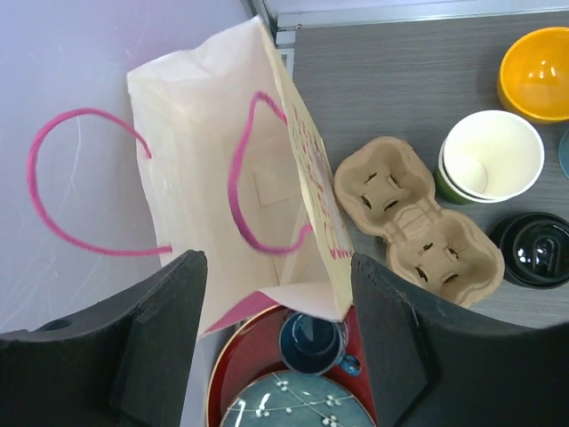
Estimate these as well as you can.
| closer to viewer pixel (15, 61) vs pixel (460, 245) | pixel (15, 61) |
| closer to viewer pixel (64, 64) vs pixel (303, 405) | pixel (64, 64) |
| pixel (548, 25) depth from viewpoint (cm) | 46 |
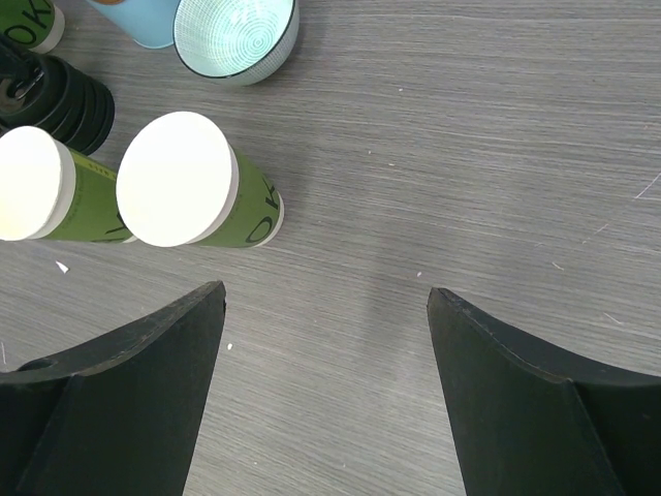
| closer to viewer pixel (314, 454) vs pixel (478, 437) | pixel (478, 437) |
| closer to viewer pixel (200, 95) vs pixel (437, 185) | pixel (437, 185) |
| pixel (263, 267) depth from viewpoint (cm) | 35 |
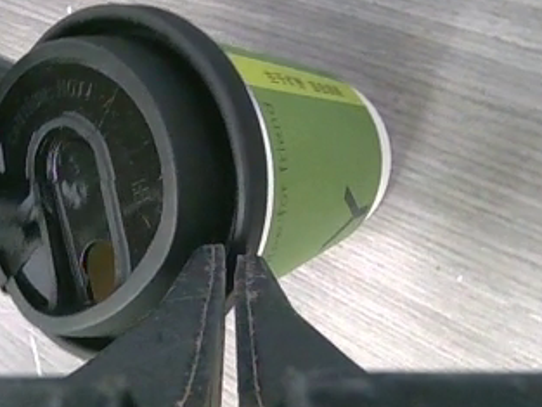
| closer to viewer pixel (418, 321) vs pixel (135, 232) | pixel (135, 232) |
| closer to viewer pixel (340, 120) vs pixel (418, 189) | pixel (340, 120) |
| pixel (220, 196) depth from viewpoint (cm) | 15 |
